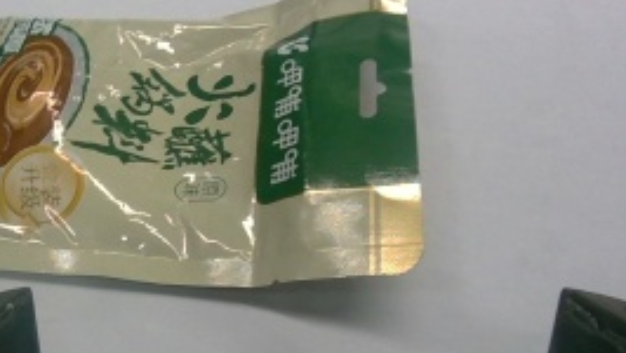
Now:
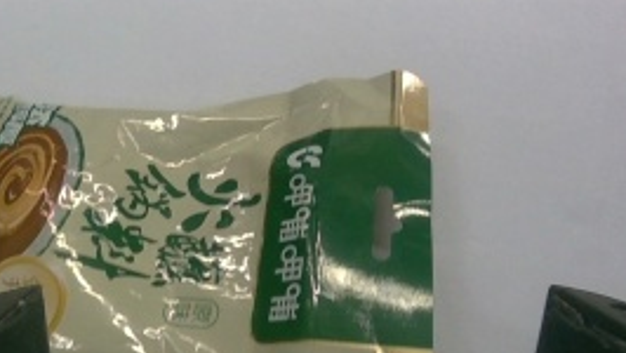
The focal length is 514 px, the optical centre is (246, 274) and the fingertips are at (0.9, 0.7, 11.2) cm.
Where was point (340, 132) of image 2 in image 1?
[325, 22]
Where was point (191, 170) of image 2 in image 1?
[190, 73]
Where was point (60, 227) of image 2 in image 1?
[72, 120]
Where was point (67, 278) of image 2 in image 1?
[84, 163]
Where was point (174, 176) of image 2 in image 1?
[175, 79]
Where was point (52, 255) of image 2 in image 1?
[68, 143]
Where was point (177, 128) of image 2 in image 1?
[175, 35]
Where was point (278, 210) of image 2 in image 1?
[272, 92]
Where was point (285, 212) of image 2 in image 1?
[279, 93]
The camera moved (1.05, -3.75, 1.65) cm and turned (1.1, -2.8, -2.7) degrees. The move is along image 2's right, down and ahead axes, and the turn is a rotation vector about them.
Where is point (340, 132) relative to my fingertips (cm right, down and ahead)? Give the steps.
In image 1: (325, 22)
Lens distortion: small
Without the rotation = (325, 22) rotated by (-1.1, 2.8, 2.7) degrees = (362, 36)
Shift in y = 36 − 132 = -96 px
Pixels from centre = 36 − 274 = -238 px
Depth = (focal length × move down − pixels from centre × move ahead) ÷ shift = (514 × (-3.75) − (-238) × 1.65) ÷ (-96) = (-1927.5 − (-392.7)) ÷ (-96) = -1534.8 ÷ (-96) = 16.0 cm
Right of the camera = (x − centre x) × depth ÷ focal length = (340 − 246) × 16.0 ÷ 514 = 2.9 cm
Down from the camera = (y − centre y) × depth ÷ focal length = (132 − 274) × 16.0 ÷ 514 = -4.4 cm
From the fingertips = (right, down, depth) − fingertips = (2.9, -4.4, 16.0) − (0.9, 0.7, 11.2) = (2.0, -5.1, 4.8) cm
Is that point where the fingertips would close? no
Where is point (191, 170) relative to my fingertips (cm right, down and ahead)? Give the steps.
In image 1: (190, 73)
Lens distortion: small
Without the rotation = (190, 73) rotated by (-1.1, 2.8, 2.7) degrees = (225, 83)
Shift in y = 83 − 170 = -87 px
Pixels from centre = 83 − 274 = -191 px
Depth = (focal length × move down − pixels from centre × move ahead) ÷ shift = (514 × (-3.75) − (-191) × 1.65) ÷ (-87) = (-1927.5 − (-315.15)) ÷ (-87) = -1612.35 ÷ (-87) = 18.5 cm
Right of the camera = (x − centre x) × depth ÷ focal length = (191 − 246) × 18.5 ÷ 514 = -2.0 cm
Down from the camera = (y − centre y) × depth ÷ focal length = (170 − 274) × 18.5 ÷ 514 = -3.7 cm
From the fingertips = (right, down, depth) − fingertips = (-2.0, -3.7, 18.5) − (0.9, 0.7, 11.2) = (-2.9, -4.4, 7.3) cm
Is that point where the fingertips would close? no
